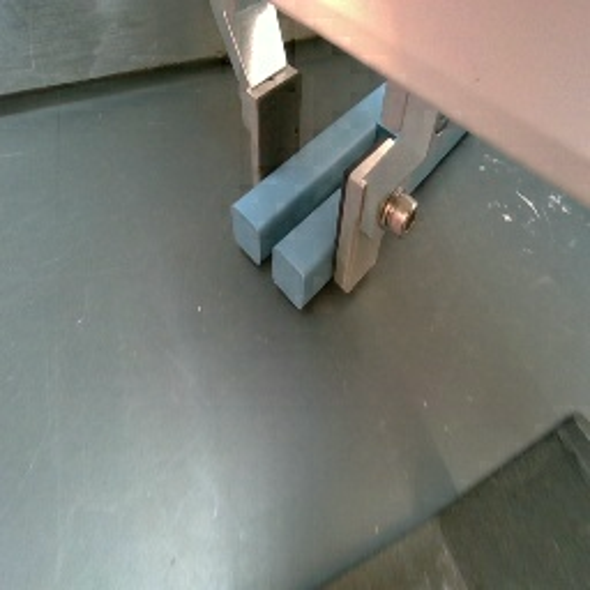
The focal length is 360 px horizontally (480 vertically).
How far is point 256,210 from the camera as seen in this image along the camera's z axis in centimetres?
13.3

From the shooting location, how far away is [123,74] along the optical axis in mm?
201

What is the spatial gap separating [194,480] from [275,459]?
25 millimetres

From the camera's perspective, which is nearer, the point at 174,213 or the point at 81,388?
the point at 81,388

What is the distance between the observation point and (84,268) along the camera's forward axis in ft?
0.478

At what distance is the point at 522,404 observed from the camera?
0.406ft

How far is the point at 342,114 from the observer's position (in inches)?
7.92

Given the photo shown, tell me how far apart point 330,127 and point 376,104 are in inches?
1.13

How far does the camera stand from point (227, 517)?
10.5cm

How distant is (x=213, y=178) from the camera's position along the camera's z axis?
0.173 meters

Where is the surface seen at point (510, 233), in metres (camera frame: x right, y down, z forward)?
(0.101, -0.022, 0.162)

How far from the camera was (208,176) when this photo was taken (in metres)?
0.173

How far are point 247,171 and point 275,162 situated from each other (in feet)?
0.116

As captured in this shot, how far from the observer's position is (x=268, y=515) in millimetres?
105

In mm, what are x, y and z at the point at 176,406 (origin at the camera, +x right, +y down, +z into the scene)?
(-37, 27, 120)

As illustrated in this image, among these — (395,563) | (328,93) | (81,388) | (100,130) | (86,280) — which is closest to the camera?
(395,563)

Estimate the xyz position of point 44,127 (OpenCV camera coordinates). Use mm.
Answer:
(-128, -67, 188)

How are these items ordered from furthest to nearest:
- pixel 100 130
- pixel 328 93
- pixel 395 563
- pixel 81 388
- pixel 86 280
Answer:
1. pixel 328 93
2. pixel 100 130
3. pixel 86 280
4. pixel 81 388
5. pixel 395 563

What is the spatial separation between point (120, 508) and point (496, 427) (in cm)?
12.0

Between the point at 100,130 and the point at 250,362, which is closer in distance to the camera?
the point at 250,362

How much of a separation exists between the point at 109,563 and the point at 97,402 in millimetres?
38

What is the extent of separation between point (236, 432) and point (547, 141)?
0.321ft

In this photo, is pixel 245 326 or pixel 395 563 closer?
pixel 395 563
